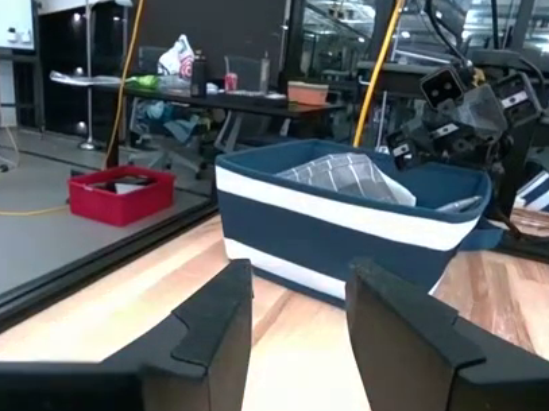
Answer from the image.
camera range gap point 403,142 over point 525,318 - 121 mm.
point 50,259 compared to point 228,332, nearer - Point 228,332.
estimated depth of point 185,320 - 71 mm.
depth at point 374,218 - 415 mm.
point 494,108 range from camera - 530 mm.
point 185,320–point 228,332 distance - 8 mm.
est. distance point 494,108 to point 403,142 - 117 mm.
